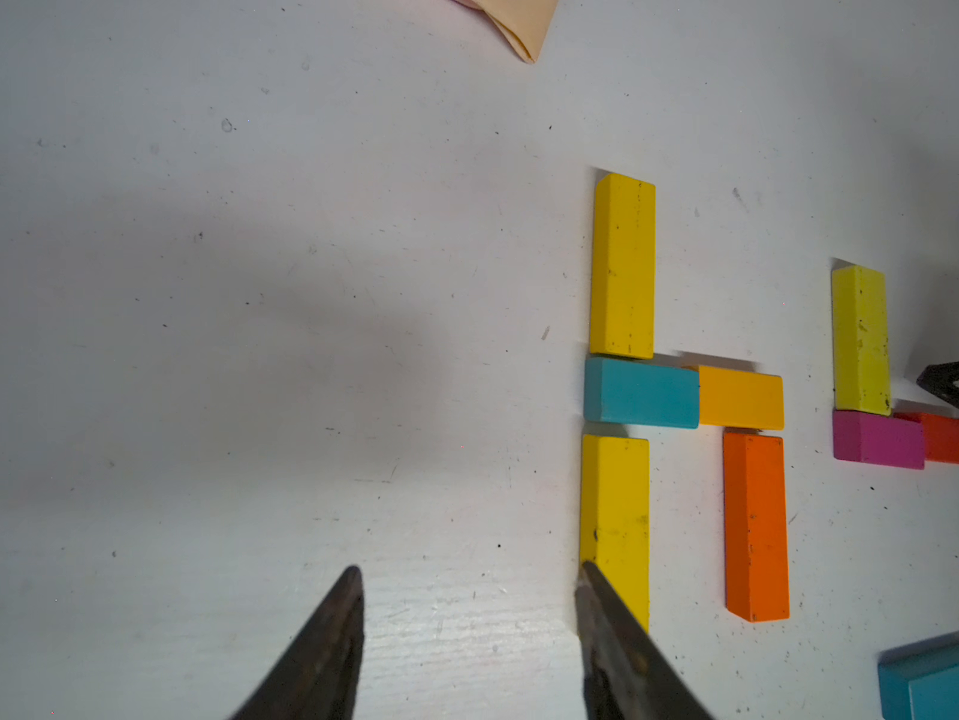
fingertip approach distance the magenta block at pixel (870,438): 5.4 inches
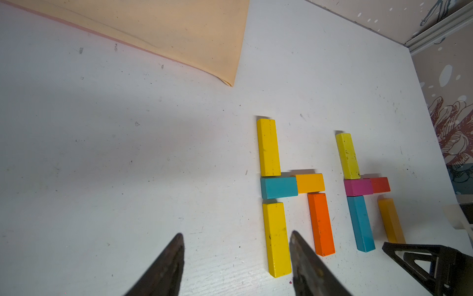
fingertip approach distance the magenta block at pixel (358,187): 7.6 inches
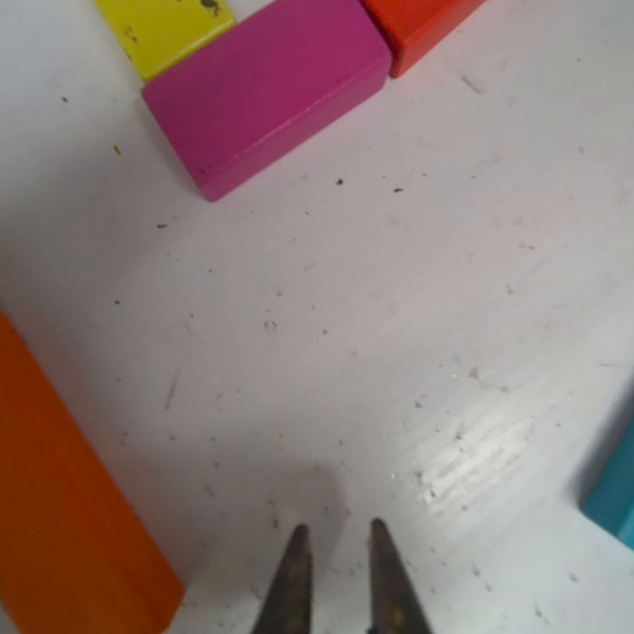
fingertip approach distance the magenta block at pixel (243,101): 2.0 inches
